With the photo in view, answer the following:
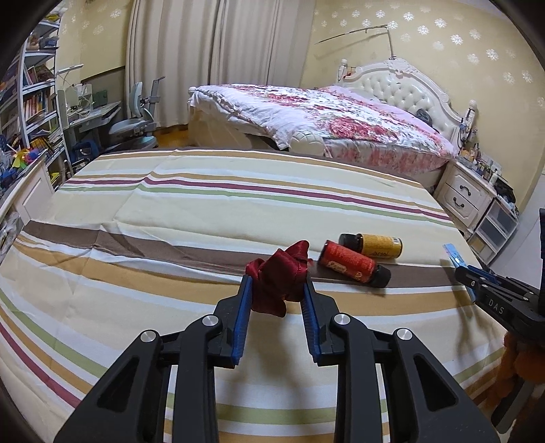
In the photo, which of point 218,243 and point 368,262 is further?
point 218,243

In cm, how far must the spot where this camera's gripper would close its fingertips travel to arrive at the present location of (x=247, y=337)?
5.0

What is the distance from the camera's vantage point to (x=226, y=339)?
7.0 cm

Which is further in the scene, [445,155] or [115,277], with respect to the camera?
[445,155]

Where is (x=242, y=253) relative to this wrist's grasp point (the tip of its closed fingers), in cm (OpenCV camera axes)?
(-3.2, -1.2, 6.6)

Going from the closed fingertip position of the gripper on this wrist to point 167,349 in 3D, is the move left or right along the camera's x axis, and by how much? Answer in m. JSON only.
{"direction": "left", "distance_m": 0.041}

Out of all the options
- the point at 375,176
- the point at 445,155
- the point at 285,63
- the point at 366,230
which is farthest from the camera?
the point at 285,63

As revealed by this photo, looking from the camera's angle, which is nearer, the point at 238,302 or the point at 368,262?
the point at 238,302

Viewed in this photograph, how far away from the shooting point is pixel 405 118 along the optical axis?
1.40 meters

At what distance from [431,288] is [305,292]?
7.24 inches

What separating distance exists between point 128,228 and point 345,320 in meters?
0.23

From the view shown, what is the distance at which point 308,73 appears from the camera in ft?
8.47

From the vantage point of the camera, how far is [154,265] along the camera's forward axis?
0.557 ft

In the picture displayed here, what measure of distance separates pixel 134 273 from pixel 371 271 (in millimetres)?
218

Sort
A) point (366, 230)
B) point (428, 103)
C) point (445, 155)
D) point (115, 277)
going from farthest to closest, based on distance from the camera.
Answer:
1. point (428, 103)
2. point (445, 155)
3. point (366, 230)
4. point (115, 277)

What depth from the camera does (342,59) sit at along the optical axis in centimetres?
210.3

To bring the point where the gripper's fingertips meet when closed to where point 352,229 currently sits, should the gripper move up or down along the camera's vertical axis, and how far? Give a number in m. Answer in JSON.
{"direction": "up", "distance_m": 0.034}

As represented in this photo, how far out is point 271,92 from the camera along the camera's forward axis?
1.14m

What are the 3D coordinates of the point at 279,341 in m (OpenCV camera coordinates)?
(0.003, 0.083, 0.138)

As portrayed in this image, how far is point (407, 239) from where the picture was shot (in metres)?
0.24

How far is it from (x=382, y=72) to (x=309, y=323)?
111.43 inches

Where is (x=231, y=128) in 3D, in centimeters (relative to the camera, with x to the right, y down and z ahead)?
(-19.4, -44.6, 84.0)

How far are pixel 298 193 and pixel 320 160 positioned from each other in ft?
0.46

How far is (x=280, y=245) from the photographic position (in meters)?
0.21

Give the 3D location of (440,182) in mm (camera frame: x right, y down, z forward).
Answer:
(1450, -410, 1380)

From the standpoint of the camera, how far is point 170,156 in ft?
1.12

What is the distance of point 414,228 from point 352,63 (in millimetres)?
3015
